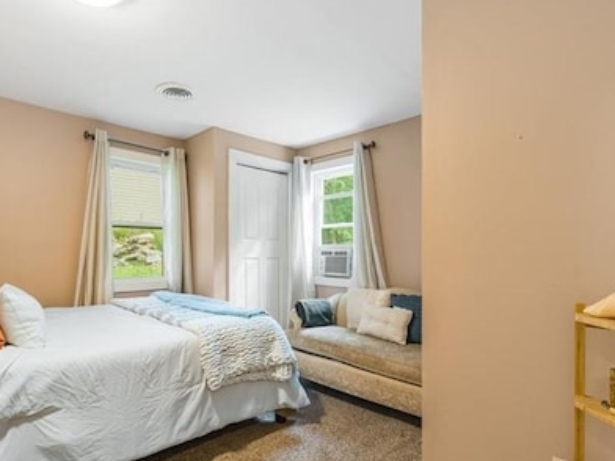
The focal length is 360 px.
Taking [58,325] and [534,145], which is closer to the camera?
[534,145]

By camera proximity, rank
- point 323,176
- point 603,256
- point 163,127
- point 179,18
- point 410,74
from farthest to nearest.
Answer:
point 323,176 → point 163,127 → point 410,74 → point 179,18 → point 603,256

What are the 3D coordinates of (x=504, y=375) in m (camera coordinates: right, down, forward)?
(0.74, 0.56, 1.40)

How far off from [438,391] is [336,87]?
7.34 feet

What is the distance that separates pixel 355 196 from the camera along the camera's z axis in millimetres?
3781

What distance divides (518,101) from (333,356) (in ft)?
7.13

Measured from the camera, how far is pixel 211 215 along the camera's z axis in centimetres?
366

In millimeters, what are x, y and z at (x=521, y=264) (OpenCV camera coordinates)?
(782, 131, 1384)

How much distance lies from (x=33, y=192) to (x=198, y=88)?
171 centimetres

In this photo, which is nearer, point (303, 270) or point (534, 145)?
point (534, 145)

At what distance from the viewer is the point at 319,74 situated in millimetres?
2659

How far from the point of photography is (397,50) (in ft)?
7.81

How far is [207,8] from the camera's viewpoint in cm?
191

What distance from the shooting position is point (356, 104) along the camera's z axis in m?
3.20

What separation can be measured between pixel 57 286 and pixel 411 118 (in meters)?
3.60

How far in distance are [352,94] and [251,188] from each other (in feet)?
5.12

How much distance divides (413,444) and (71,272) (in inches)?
123

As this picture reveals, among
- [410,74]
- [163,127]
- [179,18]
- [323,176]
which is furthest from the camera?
[323,176]

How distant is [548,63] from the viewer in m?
1.38

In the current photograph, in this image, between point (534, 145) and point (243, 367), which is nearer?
point (534, 145)

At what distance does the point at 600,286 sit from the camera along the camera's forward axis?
1220 mm

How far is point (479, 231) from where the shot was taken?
1.50 metres

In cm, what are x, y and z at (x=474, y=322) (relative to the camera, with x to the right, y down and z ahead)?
(67, 38, 148)
